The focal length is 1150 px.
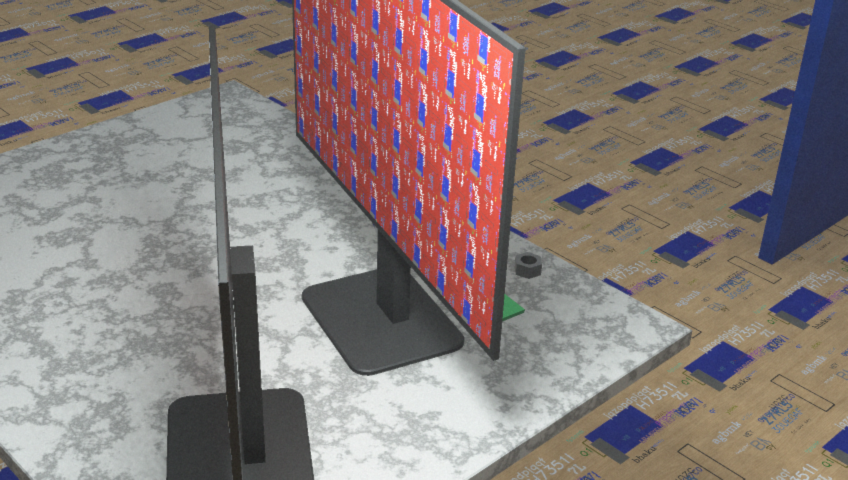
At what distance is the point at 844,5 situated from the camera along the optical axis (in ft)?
9.079

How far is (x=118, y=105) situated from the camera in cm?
382.1

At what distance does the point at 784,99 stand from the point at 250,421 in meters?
3.163

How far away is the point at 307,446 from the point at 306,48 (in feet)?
1.930

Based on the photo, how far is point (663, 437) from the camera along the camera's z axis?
2.508m

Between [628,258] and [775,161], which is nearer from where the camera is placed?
[628,258]

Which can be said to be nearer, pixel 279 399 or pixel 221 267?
pixel 221 267

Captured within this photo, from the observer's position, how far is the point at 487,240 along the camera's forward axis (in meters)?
1.262

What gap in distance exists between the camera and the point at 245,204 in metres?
1.890

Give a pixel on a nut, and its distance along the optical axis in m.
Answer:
[528, 265], 1.724 m

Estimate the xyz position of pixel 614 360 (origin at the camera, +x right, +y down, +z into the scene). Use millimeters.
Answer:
(260, 164, 1567)

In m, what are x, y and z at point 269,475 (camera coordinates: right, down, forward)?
(-0.181, 0.275, 1.343)

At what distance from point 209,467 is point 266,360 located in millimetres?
222

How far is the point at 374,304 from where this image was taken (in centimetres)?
164.3

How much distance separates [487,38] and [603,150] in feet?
8.359

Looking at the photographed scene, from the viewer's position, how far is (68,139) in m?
2.064

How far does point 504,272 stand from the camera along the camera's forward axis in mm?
1254

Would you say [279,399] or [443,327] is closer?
[279,399]
